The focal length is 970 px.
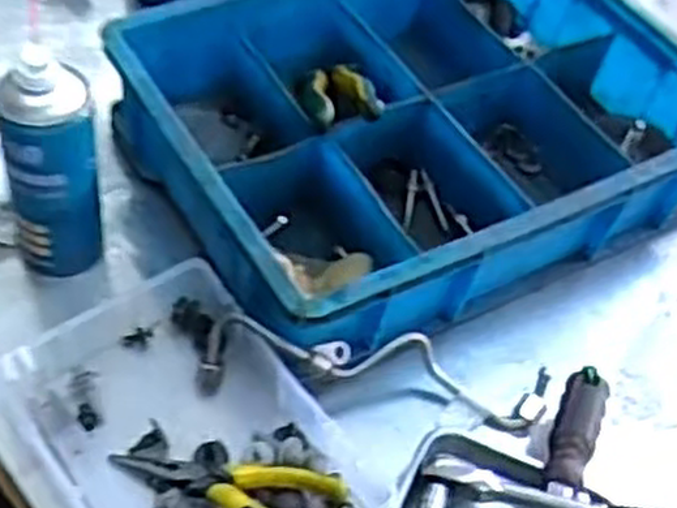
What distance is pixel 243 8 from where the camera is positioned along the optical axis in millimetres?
785

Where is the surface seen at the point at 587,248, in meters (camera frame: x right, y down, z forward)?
(0.190, -0.004, 0.769)

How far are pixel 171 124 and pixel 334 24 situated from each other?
212mm

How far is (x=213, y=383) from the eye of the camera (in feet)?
2.163

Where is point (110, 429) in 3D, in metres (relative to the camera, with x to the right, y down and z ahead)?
(-0.150, 0.116, 0.628)

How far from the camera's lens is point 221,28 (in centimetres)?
78.0

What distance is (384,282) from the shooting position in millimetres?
617

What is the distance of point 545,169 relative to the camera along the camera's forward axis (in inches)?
32.87

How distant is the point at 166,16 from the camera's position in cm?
75.1

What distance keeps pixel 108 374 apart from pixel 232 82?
274mm

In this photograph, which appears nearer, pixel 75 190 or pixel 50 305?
pixel 75 190

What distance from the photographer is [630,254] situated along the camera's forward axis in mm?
806

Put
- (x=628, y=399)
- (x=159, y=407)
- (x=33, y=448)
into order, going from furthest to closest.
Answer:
(x=628, y=399), (x=159, y=407), (x=33, y=448)

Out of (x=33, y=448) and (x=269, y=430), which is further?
(x=269, y=430)

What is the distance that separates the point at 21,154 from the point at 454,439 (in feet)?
1.099

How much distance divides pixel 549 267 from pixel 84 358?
1.179 feet

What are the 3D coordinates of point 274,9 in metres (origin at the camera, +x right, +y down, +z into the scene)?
(-0.053, -0.200, 0.803)

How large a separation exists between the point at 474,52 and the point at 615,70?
4.81 inches

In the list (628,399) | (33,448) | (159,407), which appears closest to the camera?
(33,448)

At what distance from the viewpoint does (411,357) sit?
0.682 metres

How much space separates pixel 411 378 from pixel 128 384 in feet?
0.646

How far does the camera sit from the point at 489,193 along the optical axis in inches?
29.27

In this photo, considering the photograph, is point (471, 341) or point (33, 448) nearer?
point (33, 448)
